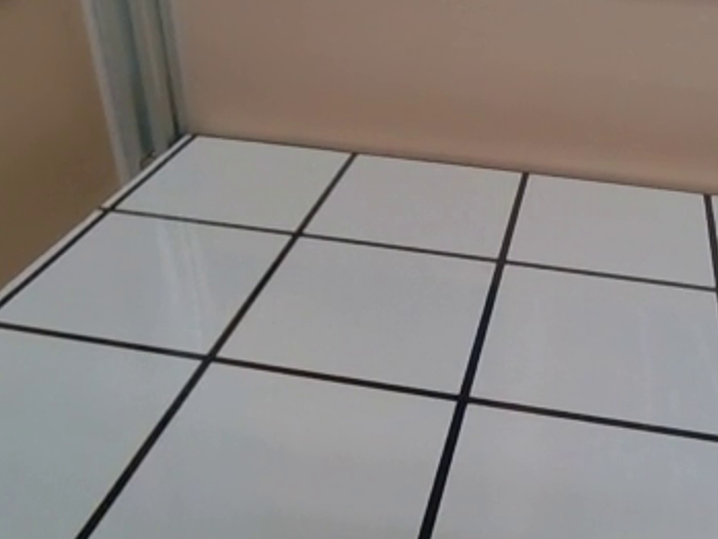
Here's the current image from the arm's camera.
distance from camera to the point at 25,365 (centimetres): 32
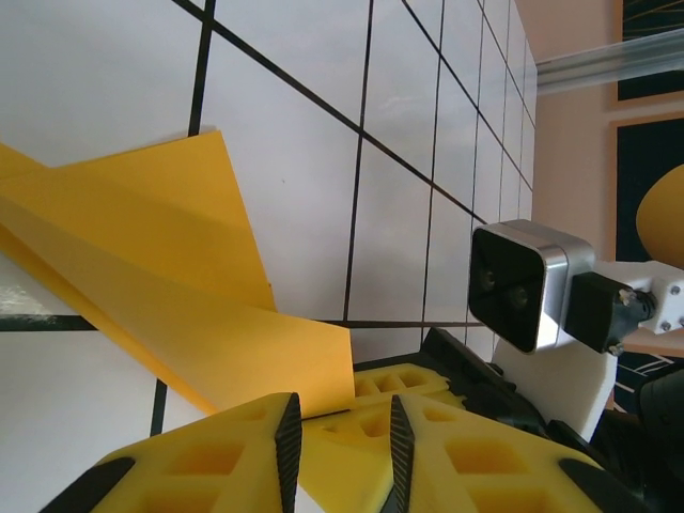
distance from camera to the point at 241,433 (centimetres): 7
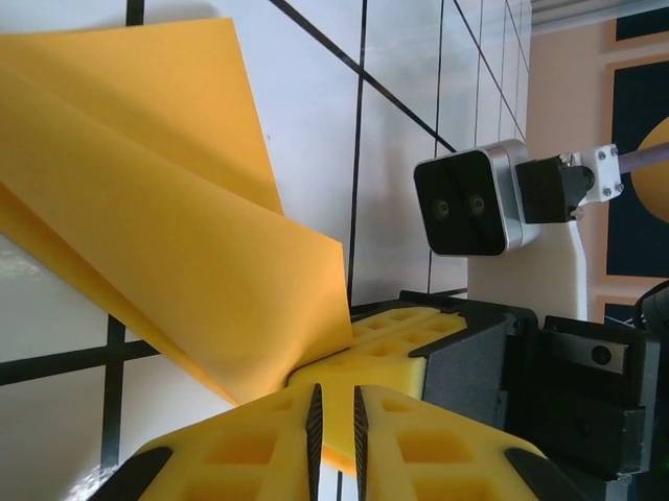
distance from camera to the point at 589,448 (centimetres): 12
